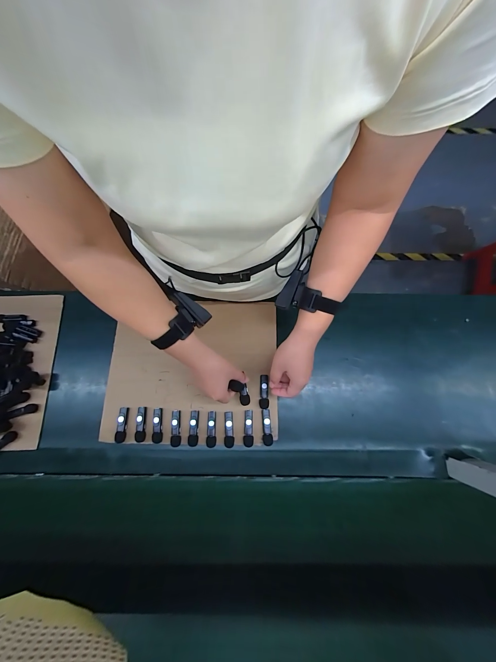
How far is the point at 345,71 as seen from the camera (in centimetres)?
15.4

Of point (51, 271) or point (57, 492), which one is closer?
point (57, 492)

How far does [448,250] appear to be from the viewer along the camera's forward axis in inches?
56.10

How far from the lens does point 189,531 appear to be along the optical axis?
489 millimetres

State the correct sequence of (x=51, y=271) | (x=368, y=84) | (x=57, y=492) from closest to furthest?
(x=368, y=84) → (x=57, y=492) → (x=51, y=271)

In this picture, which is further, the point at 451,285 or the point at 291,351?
the point at 451,285

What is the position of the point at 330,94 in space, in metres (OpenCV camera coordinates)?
(0.054, -0.154, 0.163)

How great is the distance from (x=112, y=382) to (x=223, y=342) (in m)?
0.24

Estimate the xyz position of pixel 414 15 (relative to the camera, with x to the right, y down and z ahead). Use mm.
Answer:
(89, -168, 133)

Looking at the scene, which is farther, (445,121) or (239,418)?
(239,418)

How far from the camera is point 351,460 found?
52.7 centimetres

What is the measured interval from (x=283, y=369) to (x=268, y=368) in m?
0.17

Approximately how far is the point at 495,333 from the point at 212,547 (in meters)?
0.80

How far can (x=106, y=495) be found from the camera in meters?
0.49

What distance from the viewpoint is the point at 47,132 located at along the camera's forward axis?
0.522 feet

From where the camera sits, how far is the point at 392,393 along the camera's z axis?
0.57 m

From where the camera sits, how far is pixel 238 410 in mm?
498

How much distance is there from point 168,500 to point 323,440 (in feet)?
1.10

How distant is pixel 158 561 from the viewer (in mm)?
453

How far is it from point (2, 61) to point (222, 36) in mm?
118

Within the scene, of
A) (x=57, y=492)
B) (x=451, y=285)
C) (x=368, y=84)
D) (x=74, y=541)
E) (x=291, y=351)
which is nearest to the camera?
(x=368, y=84)

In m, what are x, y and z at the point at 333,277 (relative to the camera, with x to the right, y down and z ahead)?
(0.123, -0.078, 0.361)

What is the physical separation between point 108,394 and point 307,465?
0.44 m
